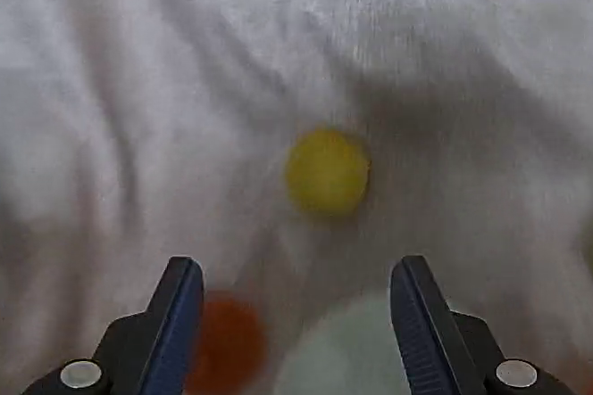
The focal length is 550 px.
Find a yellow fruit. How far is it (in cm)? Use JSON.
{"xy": [326, 171], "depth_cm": 16.2}
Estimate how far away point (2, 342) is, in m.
0.143
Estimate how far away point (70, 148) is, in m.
0.174
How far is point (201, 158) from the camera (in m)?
0.189
